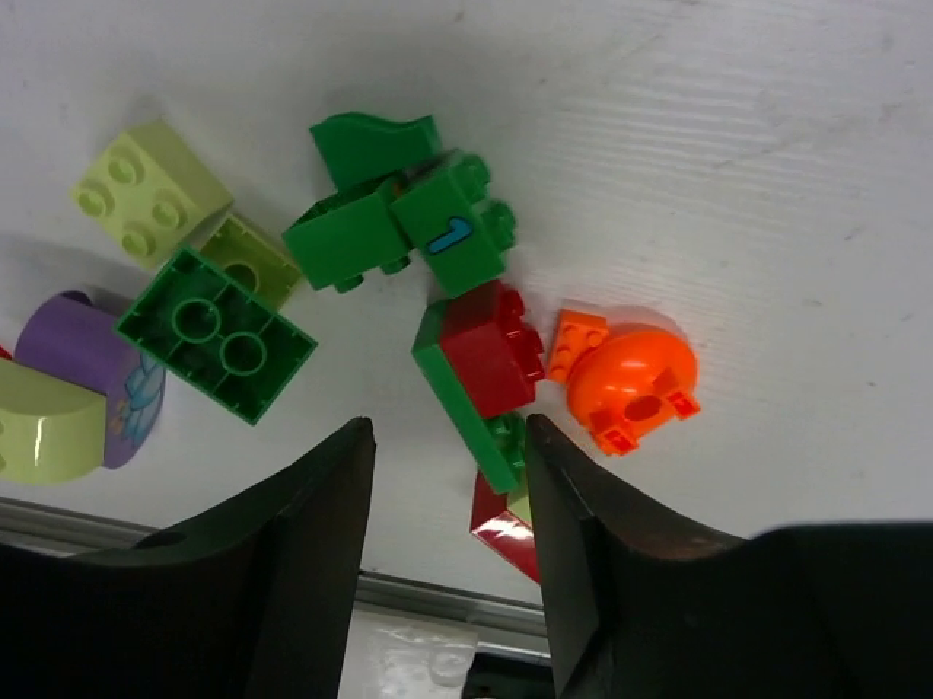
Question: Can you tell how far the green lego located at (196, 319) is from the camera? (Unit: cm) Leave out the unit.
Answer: 17.0

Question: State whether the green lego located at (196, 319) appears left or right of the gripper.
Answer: left

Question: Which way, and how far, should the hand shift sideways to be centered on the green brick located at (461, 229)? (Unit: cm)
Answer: right by 0.3

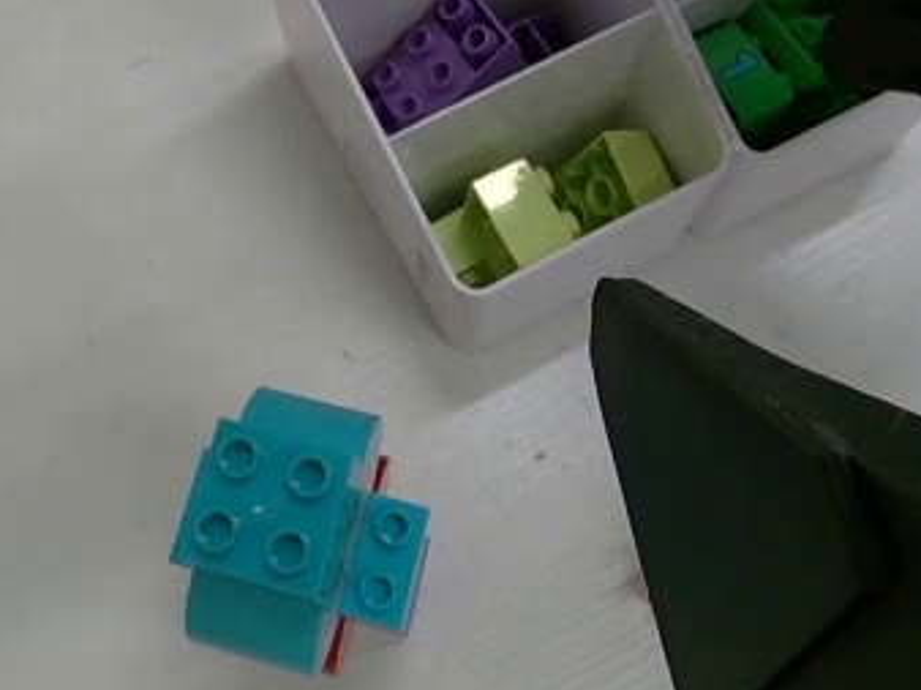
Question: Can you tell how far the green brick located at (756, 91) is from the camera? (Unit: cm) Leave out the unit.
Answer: 32.3

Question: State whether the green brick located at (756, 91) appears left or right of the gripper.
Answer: right

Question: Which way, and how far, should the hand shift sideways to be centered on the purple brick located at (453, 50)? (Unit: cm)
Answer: right by 5.4

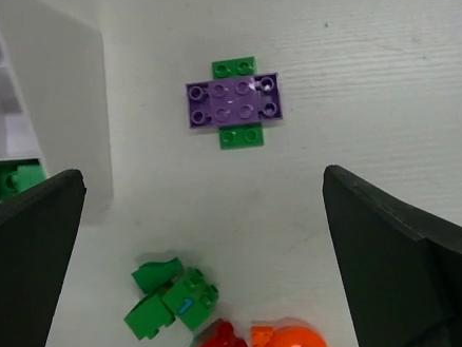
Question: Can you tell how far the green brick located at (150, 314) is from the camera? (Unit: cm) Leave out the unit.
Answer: 29.0

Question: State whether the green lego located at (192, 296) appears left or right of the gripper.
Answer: left

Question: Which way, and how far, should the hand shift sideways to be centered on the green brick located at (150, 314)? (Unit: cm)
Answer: left by 4.2

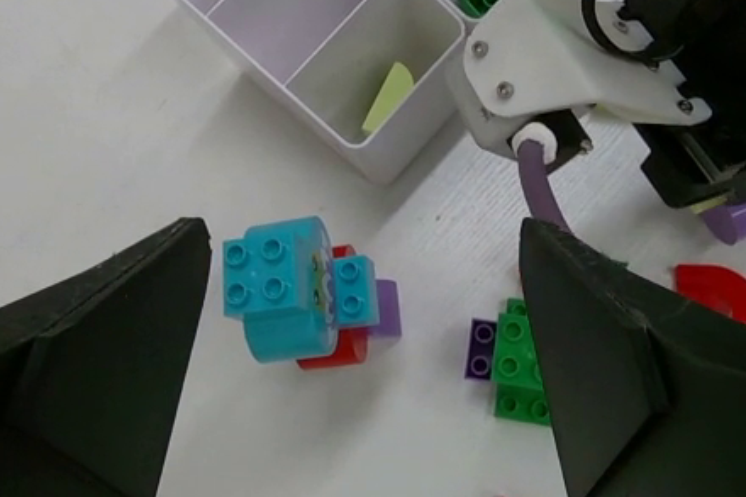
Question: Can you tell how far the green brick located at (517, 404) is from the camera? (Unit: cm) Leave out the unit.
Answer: 34.1

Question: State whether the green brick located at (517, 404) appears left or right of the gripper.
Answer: right

